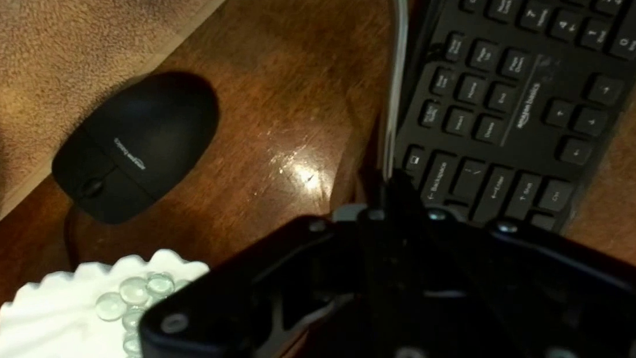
Question: Planning a pinch grasp on the mouse at column 139, row 145: how wide is it (centimetres)? Round it. Leave out the unit.
Answer: 6

Question: Let me check the distance from the mouse at column 139, row 145 to the white fluted bowl at column 43, row 313. Use centimetres. Round it. Leave out the unit.
Answer: 13

Question: Between the thin spoon handle at column 398, row 52 and the mouse at column 139, row 145, what's closest to the camera?
Answer: thin spoon handle

